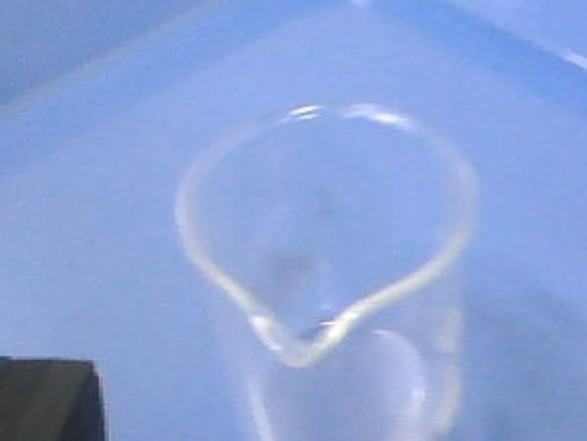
please estimate depth for the surface at 190,208
A) 12cm B) 20cm C) 59cm D) 34cm
B
Which of the surface at 52,129 and the surface at 170,279 is at the front, depth-wise?
A) the surface at 52,129 B) the surface at 170,279
B
Distance between the surface at 558,216 and the surface at 170,279 please
A) 6cm B) 9cm
B
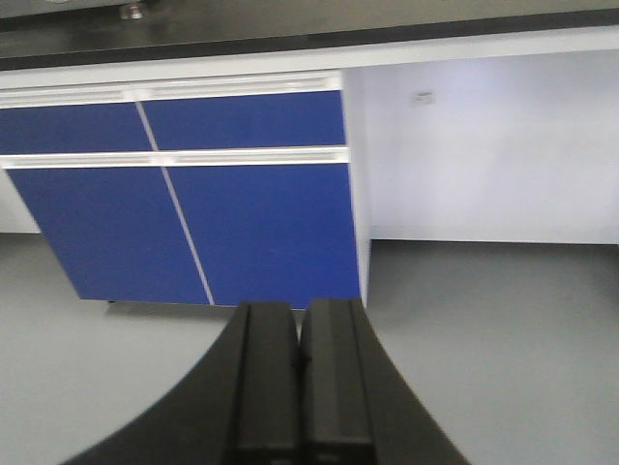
please estimate depth for the surface at 23,96
A) 94cm B) 45cm
A
Which of the surface at 183,414 and the surface at 502,263 is at the front, depth-wise?
A) the surface at 502,263 B) the surface at 183,414
B
Distance between the surface at 23,96 and the surface at 195,338 please
A) 40cm B) 72cm
B
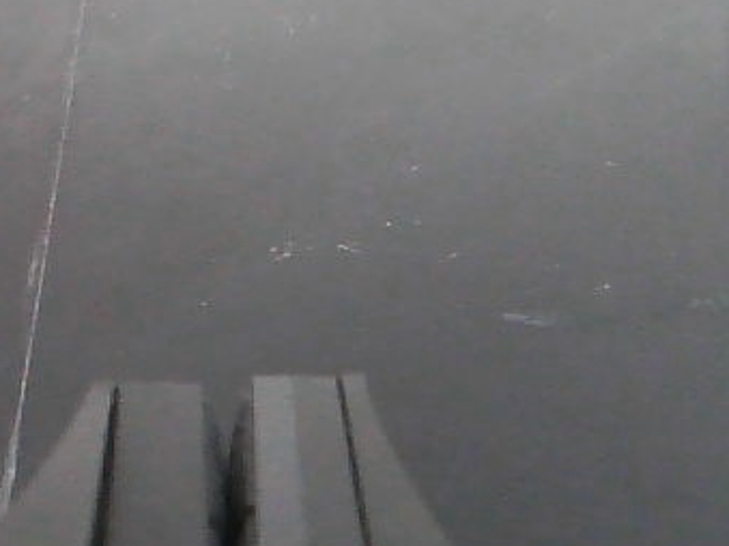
please estimate depth for the surface at 601,134
A) 282cm B) 38cm C) 145cm D) 74cm
B
Which of the surface at 665,392 and the surface at 437,160 is at the front, depth-wise?
A) the surface at 665,392 B) the surface at 437,160
A
Distance between the surface at 678,115 and the surface at 198,177 please
A) 26cm B) 17cm
B
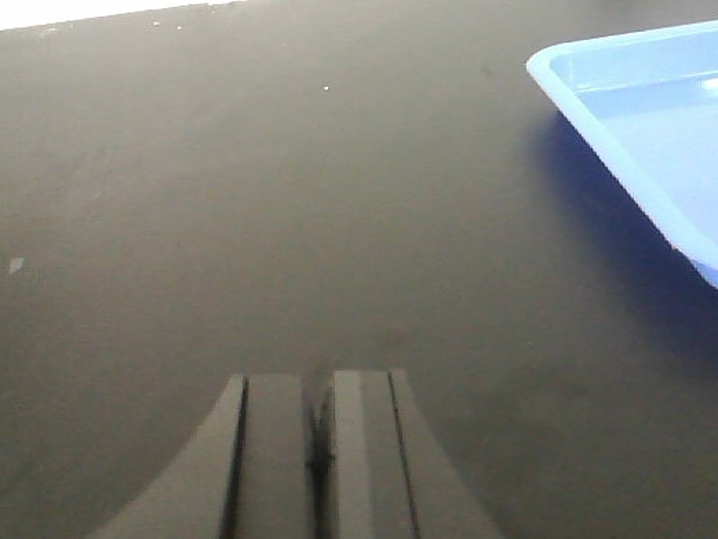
please estimate depth for the surface at 72,320
A) 33cm B) 22cm
A
Which of the surface at 47,481 and the surface at 545,137 is at the front, depth-wise?
A) the surface at 545,137 B) the surface at 47,481
B
Distance between the surface at 76,197 and the surface at 47,481 please
A) 22cm B) 41cm
A
